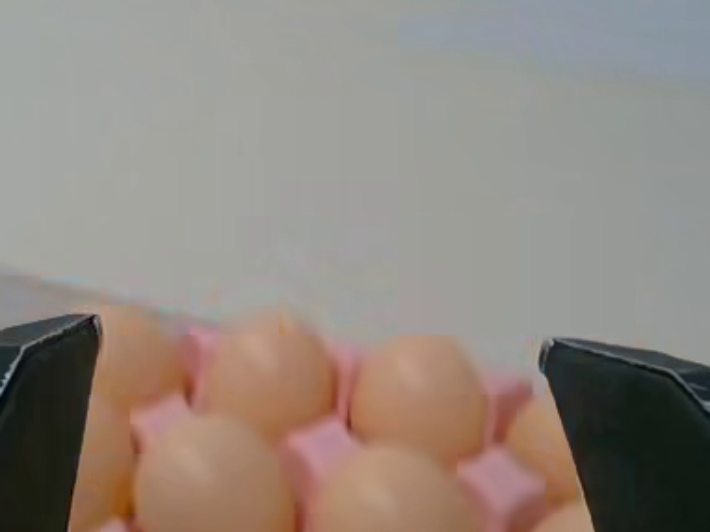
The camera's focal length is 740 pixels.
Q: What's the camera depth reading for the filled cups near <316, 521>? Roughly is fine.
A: ~0.17 metres
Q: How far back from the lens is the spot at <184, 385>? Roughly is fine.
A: ~0.21 metres
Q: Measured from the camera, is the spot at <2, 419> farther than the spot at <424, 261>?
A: no
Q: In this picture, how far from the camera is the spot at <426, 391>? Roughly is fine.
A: ~0.20 metres
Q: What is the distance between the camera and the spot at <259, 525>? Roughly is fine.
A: ~0.16 metres
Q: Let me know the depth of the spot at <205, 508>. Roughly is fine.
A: ~0.16 metres
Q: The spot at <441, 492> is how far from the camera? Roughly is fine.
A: ~0.16 metres
